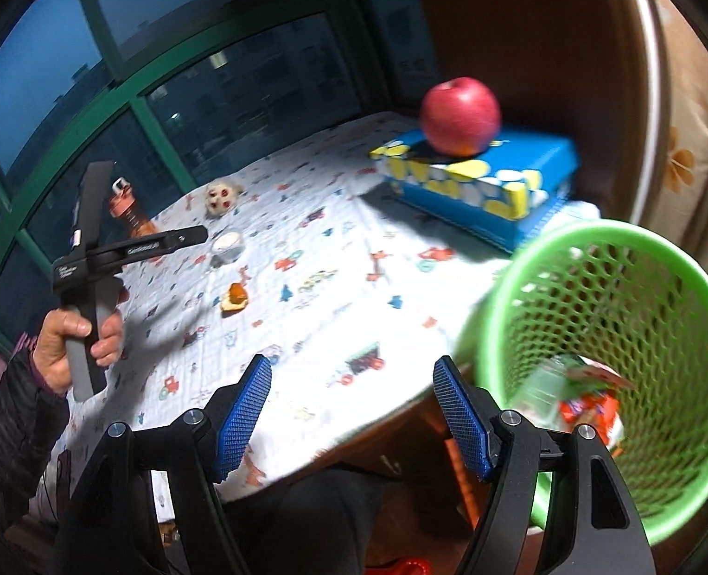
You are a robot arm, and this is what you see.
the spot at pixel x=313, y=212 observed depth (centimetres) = 45.8
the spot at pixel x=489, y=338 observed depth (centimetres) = 16.4
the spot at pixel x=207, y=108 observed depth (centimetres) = 59.3
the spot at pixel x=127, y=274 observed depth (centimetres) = 65.2
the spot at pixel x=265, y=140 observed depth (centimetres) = 72.6
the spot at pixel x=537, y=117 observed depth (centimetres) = 25.5
